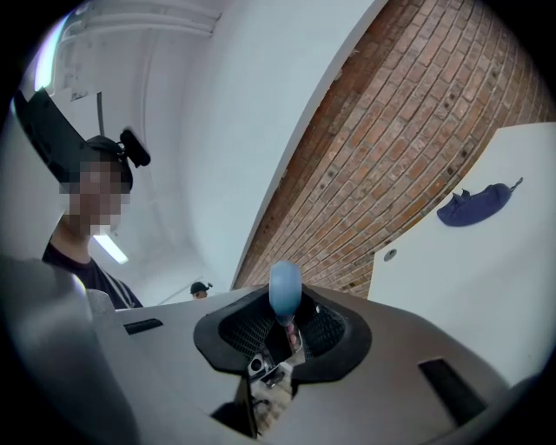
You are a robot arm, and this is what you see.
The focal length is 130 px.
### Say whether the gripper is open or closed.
The gripper looks mostly closed, with its black fingers brought in around an object.

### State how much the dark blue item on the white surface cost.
The photo can't show what the dark blue item cost.

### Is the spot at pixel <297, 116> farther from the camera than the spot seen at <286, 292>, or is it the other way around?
the spot at pixel <297, 116>

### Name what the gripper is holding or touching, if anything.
The gripper appears to be holding a light blue, rounded object between its black fingers.

